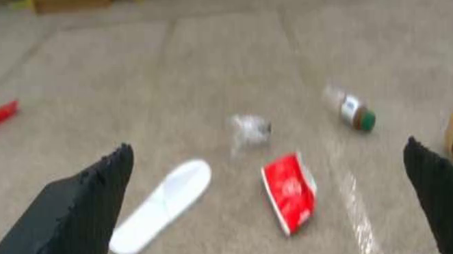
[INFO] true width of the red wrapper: 10.2 cm.
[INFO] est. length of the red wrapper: 15.2 cm.
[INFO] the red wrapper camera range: 73.5 cm.
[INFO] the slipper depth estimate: 75.9 cm.
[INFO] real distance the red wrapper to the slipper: 28.9 cm.
